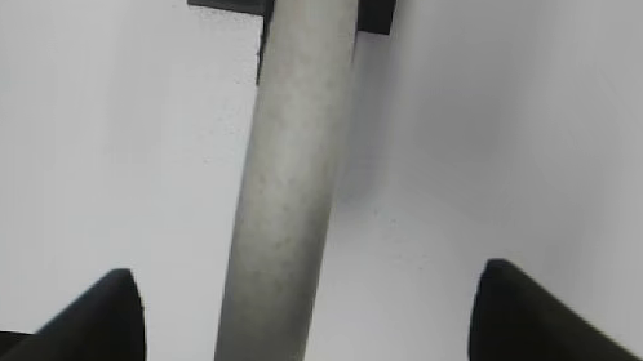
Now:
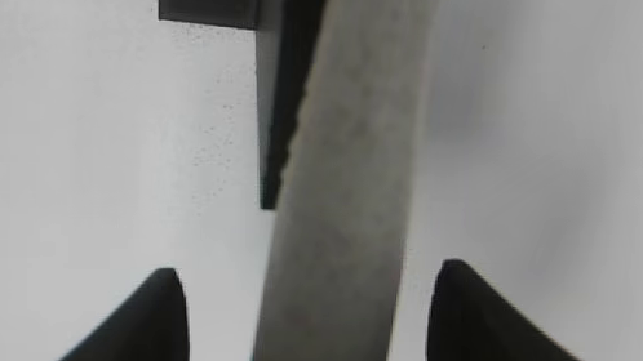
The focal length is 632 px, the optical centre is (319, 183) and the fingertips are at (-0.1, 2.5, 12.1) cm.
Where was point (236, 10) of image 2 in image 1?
out of view
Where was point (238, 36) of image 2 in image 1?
[252, 21]
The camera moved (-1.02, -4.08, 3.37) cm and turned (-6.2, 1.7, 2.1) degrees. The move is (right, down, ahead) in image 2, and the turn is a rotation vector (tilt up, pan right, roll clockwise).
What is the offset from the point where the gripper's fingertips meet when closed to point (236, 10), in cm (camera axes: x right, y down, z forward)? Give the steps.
Match in image 1: out of view, so can't triangulate
Estimated depth ≈ 19.9 cm
Right of the camera = (x − centre x) × depth / focal length = (236 − 319) × 19.9 / 632 = -2.6 cm
Down from the camera = (y − centre y) × depth / focal length = (10 − 183) × 19.9 / 632 = -5.4 cm
Offset = (right, down, depth) − fingertips = (-2.6, -5.4, 19.9) − (-0.1, 2.5, 12.1) = (-2.5, -7.9, 7.8) cm
Would the fingertips close on that exact spot? no
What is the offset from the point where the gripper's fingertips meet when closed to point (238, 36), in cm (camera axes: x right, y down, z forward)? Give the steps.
Match in image 1: (252, 21)
Lens distortion: small
Without the rotation = (252, 21) rotated by (6.2, -1.7, -2.1) degrees = (223, -52)
Parallax in y = -52 − 36 = -88 px
Pixels from centre = -52 − 183 = -235 px
Depth = (focal length × move down − pixels from centre × move ahead) / parallax = (632 × (-4.08) − (-235) × 3.37) / (-88) = (-2578.56 − (-791.95)) / (-88) = -1786.61 / (-88) = 20.3 cm
Right of the camera = (x − centre x) × depth / focal length = (238 − 319) × 20.3 / 632 = -2.6 cm
Down from the camera = (y − centre y) × depth / focal length = (36 − 183) × 20.3 / 632 = -4.7 cm
Offset = (right, down, depth) − fingertips = (-2.6, -4.7, 20.3) − (-0.1, 2.5, 12.1) = (-2.5, -7.2, 8.2) cm
Would the fingertips close on that exact spot? no
